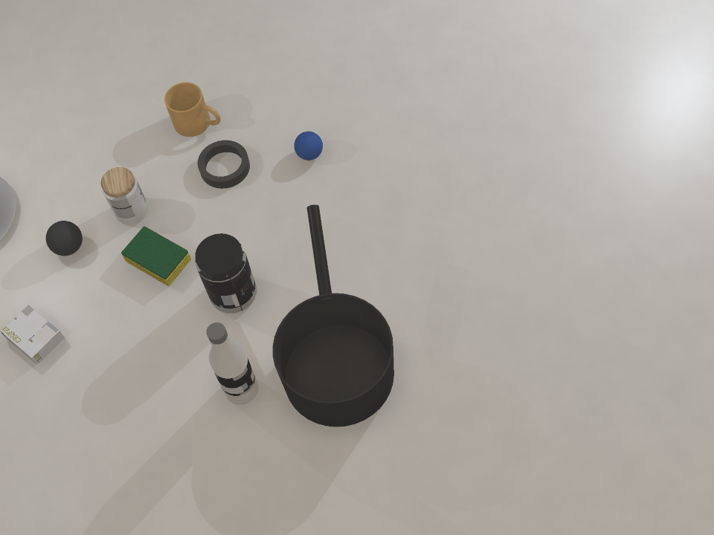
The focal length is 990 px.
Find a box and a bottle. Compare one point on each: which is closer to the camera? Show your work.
Box: at (32, 334), depth ≈ 178.5 cm
Bottle: at (231, 365), depth ≈ 159.4 cm
Compare the depths: 159.4 < 178.5
Closer to the camera: bottle
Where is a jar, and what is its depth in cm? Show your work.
Position in the image: (225, 273)
Opposite edges: (203, 282), (248, 263)
Apparent size = √((248 − 203)² + (282 − 263)²) = 49 px
True size ≈ 8.4 cm
Distance = focal length × true size / apparent size = 990 × 8.4 / 49 = 169.7 cm
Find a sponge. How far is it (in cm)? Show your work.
Position in the image: (156, 255)
Opposite edges: (131, 241), (182, 270)
Apparent size = √((182 − 131)² + (270 − 241)²) = 59 px
True size ≈ 11.4 cm
Distance = focal length × true size / apparent size = 990 × 11.4 / 59 = 191.3 cm
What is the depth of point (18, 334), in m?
1.79
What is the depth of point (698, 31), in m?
2.06
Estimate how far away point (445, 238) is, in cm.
185.7
